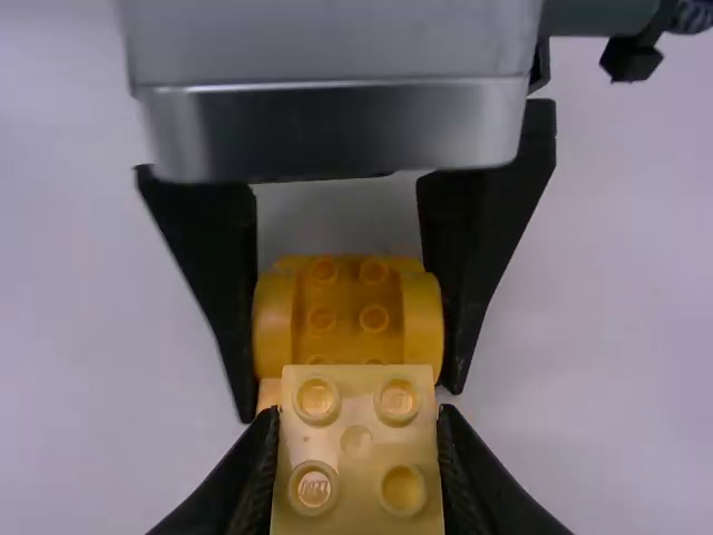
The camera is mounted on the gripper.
From where the picture was taken, the pale yellow block at (357, 446) is about 0.086 metres away.
Of the surface at (618, 229) and the surface at (373, 55), the lower depth value goes to the surface at (373, 55).
Between the surface at (658, 297) and the surface at (592, 93), the lens is nearest to the surface at (658, 297).
From where the picture was taken, the surface at (634, 441) is about 0.146 metres away.
The depth of the surface at (103, 229) is 0.177 metres.
